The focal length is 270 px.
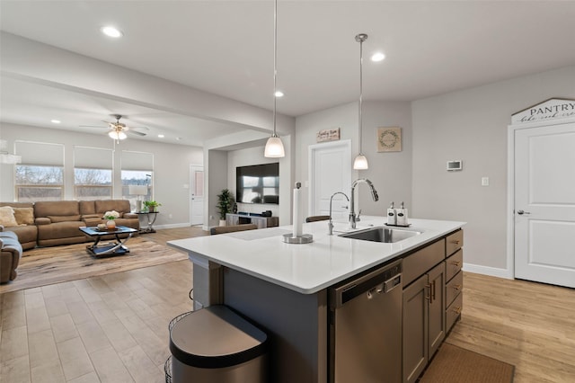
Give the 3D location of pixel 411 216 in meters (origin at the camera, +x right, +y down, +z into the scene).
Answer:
(2.03, 0.41, 4.41)

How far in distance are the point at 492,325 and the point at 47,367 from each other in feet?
11.5

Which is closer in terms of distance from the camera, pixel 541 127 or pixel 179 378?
pixel 179 378

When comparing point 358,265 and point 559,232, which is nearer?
point 358,265

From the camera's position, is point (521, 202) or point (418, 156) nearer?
point (521, 202)

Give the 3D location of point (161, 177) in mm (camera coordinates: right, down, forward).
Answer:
(-3859, -426, 8211)

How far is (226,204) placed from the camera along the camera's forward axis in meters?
8.01

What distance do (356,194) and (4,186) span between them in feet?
24.2

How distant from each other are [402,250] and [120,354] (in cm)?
211

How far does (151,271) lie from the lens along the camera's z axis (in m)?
3.91

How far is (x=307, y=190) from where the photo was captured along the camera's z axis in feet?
17.1

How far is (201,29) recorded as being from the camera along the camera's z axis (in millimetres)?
2504

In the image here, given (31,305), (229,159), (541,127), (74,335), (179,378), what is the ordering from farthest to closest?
1. (229,159)
2. (541,127)
3. (31,305)
4. (74,335)
5. (179,378)

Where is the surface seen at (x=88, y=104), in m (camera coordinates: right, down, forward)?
(-3.38, -1.47, 4.56)

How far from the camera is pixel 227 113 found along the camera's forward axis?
436 cm

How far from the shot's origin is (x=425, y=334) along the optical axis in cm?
172

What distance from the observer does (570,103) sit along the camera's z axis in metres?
3.20

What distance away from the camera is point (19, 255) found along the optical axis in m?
3.58

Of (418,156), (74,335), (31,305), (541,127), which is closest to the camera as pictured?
(74,335)

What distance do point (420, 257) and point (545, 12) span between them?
2.40 m

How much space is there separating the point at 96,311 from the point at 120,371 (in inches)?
45.4

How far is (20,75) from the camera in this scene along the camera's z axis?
8.54ft

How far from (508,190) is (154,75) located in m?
4.91
